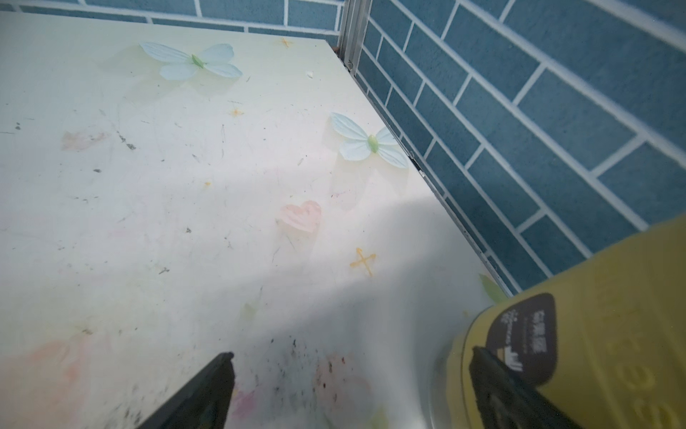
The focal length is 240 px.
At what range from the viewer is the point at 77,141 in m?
0.206

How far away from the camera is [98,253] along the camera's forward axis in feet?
0.538

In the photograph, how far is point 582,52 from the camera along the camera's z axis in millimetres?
191

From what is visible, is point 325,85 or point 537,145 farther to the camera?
point 325,85

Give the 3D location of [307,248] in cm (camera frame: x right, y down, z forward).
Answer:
(-3.3, 2.1, 20.5)

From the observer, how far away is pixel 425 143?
1.180ft

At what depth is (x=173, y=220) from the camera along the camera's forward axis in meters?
0.189

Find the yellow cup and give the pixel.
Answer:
[594, 334]

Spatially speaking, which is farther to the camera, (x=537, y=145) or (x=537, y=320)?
(x=537, y=145)

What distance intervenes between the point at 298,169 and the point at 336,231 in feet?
0.256

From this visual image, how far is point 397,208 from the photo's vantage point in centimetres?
25.9

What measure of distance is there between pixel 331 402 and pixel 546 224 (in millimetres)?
244

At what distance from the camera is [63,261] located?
6.16 inches

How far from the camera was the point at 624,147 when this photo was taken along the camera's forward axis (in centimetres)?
18.0

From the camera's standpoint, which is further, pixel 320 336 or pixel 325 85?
pixel 325 85

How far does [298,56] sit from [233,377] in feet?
1.369

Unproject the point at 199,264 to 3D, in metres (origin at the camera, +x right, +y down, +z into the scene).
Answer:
(-0.107, 0.029, 0.176)

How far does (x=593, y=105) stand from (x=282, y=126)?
0.941 feet
